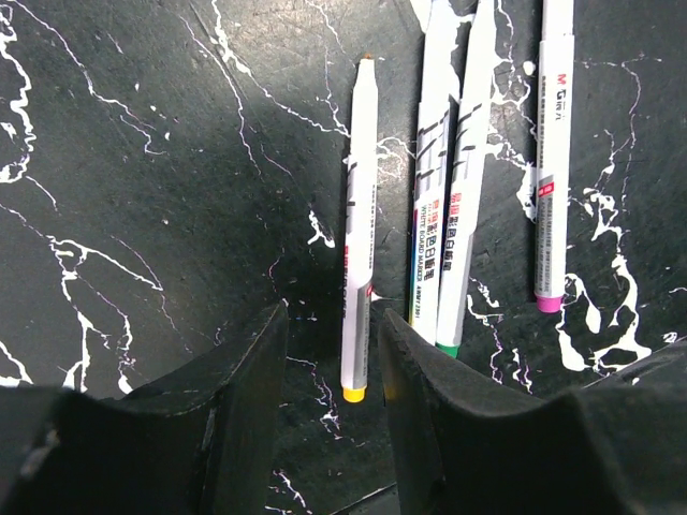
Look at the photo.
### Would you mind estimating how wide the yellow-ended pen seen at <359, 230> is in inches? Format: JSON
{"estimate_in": 0.4}

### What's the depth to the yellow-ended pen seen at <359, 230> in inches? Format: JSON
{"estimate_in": 5.8}

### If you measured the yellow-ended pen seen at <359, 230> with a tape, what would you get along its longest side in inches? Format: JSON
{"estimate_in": 5.1}

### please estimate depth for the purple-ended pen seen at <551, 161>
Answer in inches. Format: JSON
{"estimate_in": 5.7}

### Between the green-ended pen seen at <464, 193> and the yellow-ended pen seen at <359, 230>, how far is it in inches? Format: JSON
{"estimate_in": 1.5}

